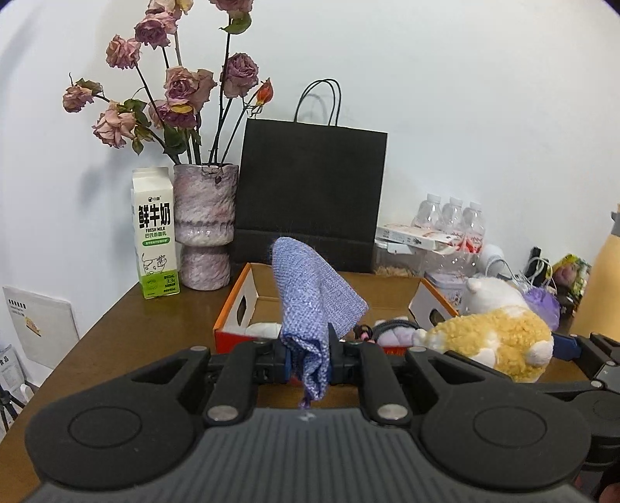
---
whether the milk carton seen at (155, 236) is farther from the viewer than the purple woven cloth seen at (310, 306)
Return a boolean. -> true
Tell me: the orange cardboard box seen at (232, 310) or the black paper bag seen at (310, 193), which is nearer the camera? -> the orange cardboard box
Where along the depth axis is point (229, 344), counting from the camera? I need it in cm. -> 29.6 cm
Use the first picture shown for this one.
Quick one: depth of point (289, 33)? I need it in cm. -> 48.6 cm
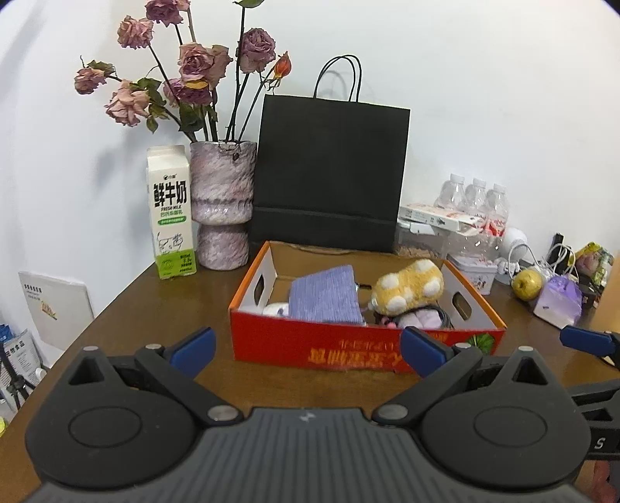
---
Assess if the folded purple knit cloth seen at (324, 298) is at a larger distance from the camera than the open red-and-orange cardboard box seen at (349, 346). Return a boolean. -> true
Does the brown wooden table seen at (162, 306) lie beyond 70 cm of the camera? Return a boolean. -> false
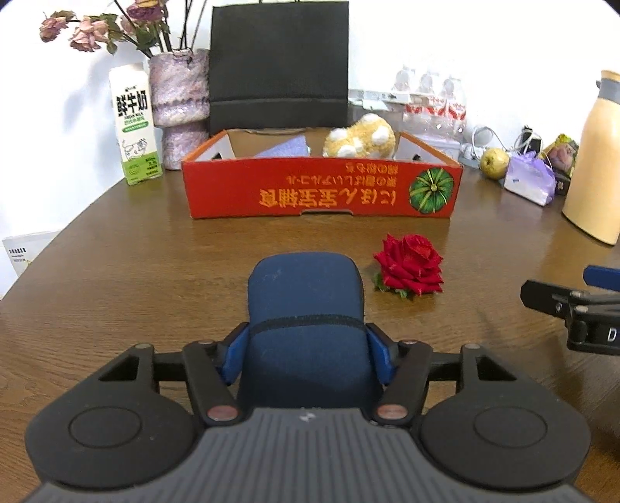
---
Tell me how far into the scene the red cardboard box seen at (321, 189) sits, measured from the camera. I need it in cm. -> 30.8 cm
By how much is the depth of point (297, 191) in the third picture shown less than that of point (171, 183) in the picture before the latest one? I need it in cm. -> 12.1 cm
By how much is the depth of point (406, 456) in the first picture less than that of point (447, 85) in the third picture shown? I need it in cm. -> 48.8 cm
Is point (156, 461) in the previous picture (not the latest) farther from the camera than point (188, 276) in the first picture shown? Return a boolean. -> false
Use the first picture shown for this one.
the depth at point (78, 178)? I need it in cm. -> 54.6 cm
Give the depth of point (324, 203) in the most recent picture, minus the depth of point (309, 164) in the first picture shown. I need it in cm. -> -16.2 cm
